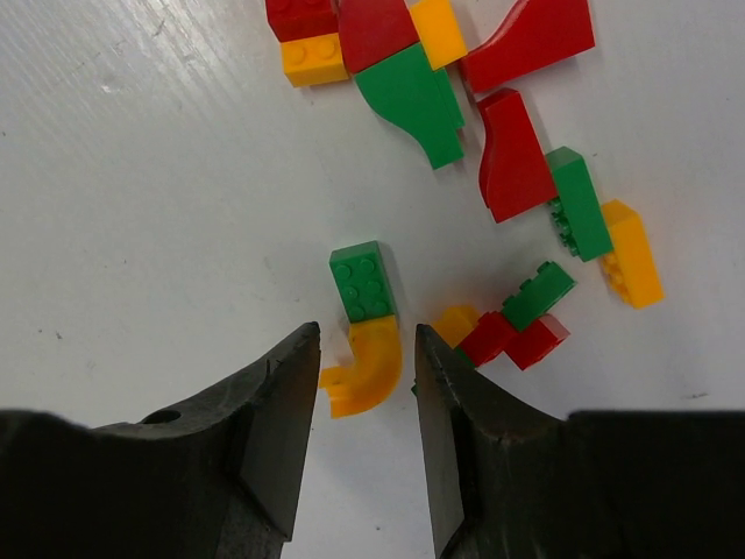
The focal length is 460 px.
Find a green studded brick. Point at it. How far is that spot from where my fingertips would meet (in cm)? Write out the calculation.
Where the fingertips would meet: at (365, 333), depth ≈ 14.9 cm
Green studded brick: at (541, 291), depth ≈ 14.5 cm
Ahead = object depth - fingertip depth = 14.5 - 14.9 = -0.4 cm
Right of the fingertips ≈ 5.6 cm
Down from the fingertips ≈ -1.4 cm
Straight-line distance = √(ahead² + right² + down²) = √((-0.4)² + 5.6² + (-1.4)²) = 5.8 cm
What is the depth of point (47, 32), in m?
0.128
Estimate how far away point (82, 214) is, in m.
0.152
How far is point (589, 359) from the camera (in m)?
0.173
